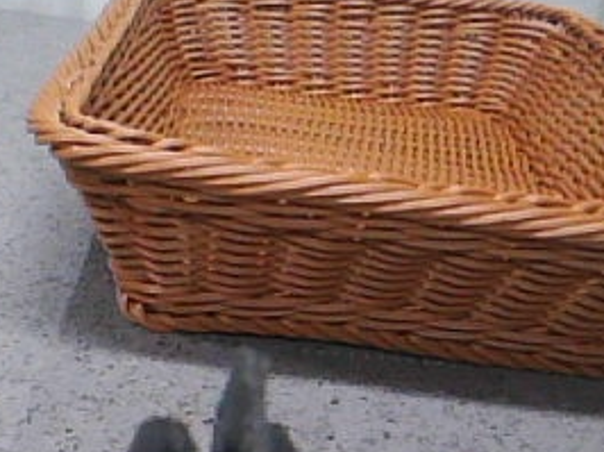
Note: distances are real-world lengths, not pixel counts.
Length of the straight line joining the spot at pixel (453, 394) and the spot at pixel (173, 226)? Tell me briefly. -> About 9.9 cm.
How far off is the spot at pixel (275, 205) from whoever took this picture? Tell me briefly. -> 29.9 cm, roughly.
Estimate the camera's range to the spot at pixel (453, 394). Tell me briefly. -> Approximately 33.7 cm.
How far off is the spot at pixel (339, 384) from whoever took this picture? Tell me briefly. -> About 33.2 cm from the camera.
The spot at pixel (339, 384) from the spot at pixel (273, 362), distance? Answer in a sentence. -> My estimate is 2.2 cm.
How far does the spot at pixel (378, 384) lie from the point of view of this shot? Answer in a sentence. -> It's 33.5 cm away.
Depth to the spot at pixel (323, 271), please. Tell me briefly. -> Depth: 32.4 cm.
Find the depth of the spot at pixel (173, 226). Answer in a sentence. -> It's about 31.2 cm away.
